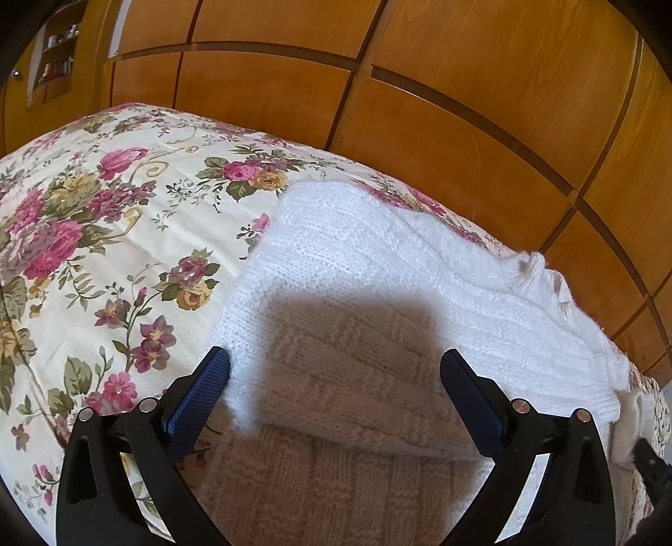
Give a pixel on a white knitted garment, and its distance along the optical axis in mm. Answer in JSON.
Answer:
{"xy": [357, 294], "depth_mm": 121}

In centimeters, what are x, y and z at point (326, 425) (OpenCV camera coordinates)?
(-0.4, 5.7, 9.1)

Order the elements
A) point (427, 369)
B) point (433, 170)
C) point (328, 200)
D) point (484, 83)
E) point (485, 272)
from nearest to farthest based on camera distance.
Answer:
1. point (427, 369)
2. point (328, 200)
3. point (485, 272)
4. point (484, 83)
5. point (433, 170)

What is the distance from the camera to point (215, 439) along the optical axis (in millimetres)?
81

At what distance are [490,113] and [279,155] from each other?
293 mm

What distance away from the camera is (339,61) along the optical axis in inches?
11.07

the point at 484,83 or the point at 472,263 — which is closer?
the point at 472,263

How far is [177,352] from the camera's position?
9.9 cm

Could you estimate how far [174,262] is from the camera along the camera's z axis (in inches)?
5.08

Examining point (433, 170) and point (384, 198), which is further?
point (433, 170)

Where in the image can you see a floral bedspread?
[105, 235]

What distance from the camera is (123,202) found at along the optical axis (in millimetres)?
142

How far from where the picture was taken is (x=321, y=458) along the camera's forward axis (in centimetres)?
8.4

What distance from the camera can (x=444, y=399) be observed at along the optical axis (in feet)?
0.35

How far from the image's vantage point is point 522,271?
20.1 cm

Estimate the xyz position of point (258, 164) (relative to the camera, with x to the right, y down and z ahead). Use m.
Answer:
(-0.074, -0.110, 0.219)

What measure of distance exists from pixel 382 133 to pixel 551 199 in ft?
0.95

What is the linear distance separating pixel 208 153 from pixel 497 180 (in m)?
0.38
